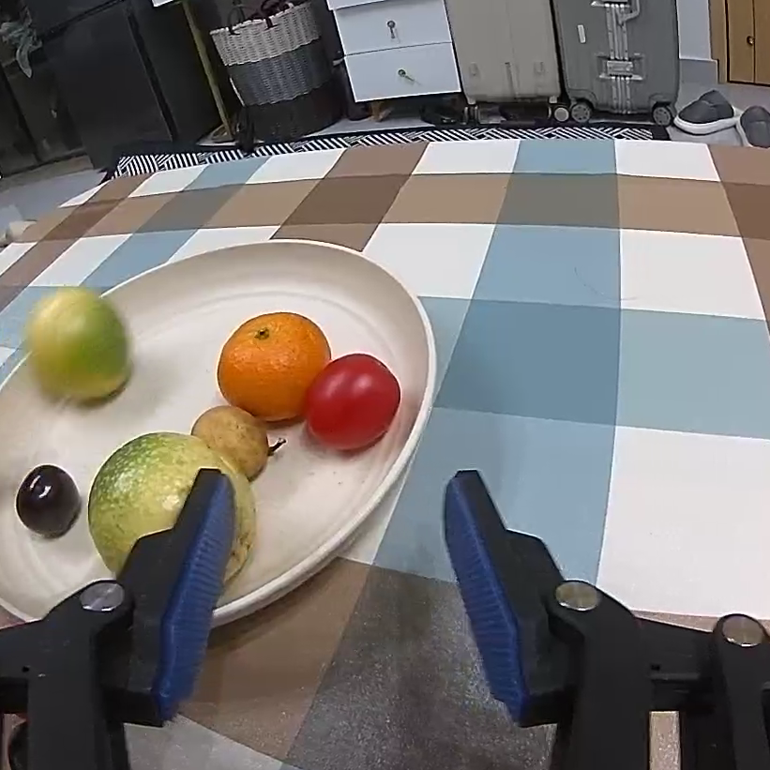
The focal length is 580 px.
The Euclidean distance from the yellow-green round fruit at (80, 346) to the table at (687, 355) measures 9.5 inches.
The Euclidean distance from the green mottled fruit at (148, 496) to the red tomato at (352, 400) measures 2.8 inches.
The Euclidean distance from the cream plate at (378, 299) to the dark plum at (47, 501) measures 5.9 inches.
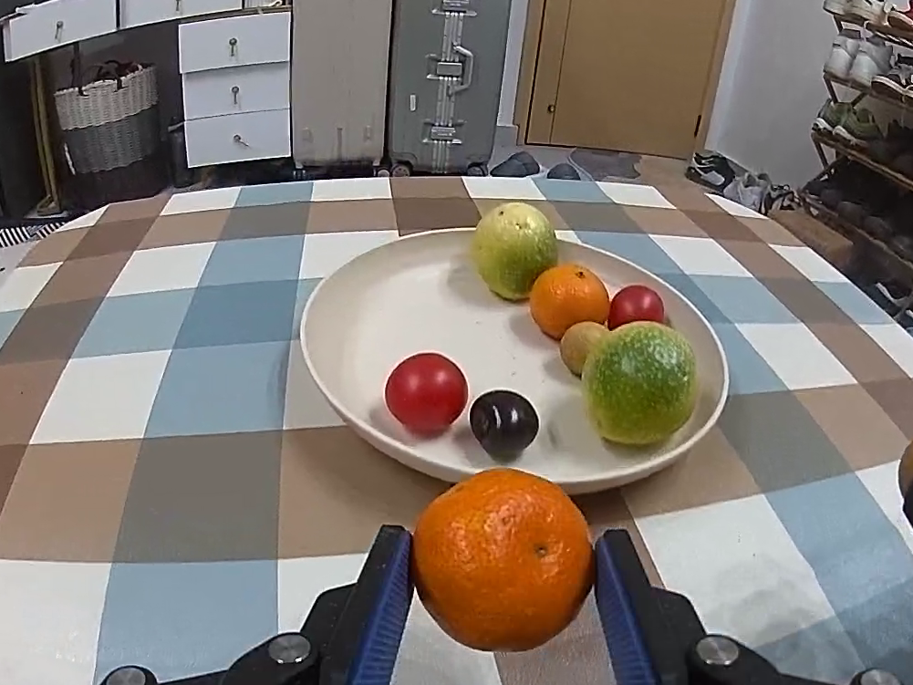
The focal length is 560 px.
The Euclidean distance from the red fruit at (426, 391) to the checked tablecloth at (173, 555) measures 4.5 inches.
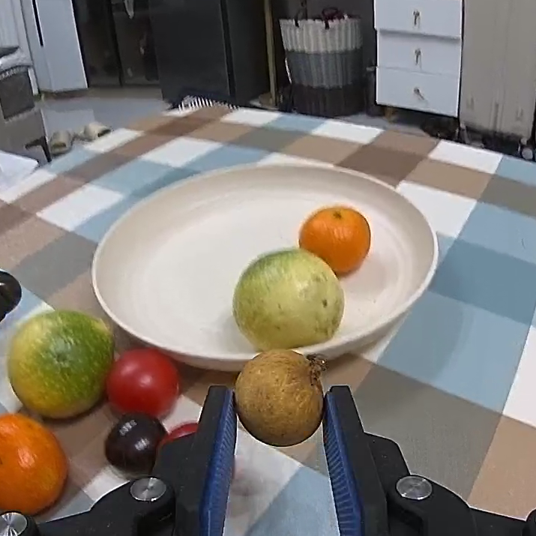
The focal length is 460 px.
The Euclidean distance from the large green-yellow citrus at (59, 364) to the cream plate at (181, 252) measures 5.4 inches.
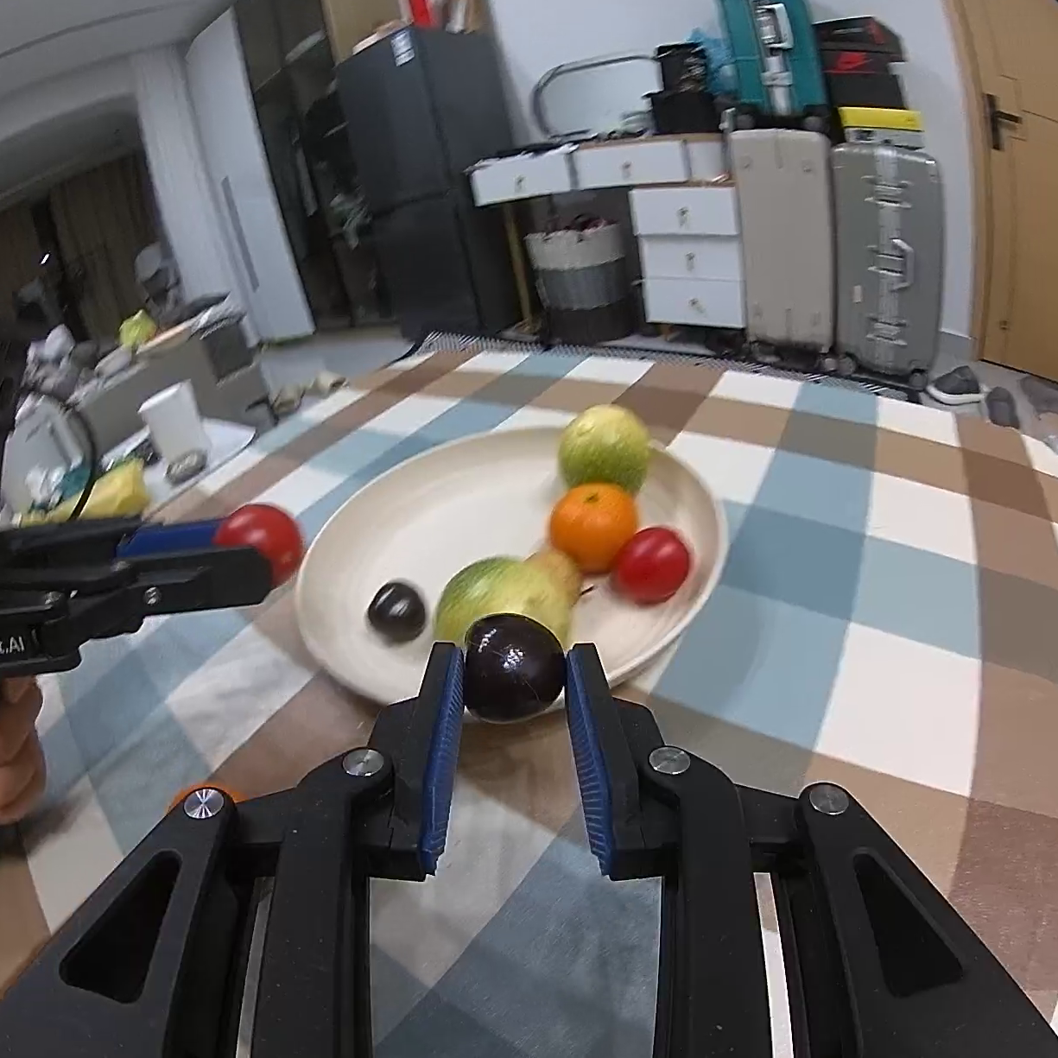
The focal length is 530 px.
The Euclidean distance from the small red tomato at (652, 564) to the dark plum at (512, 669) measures 4.1 inches.
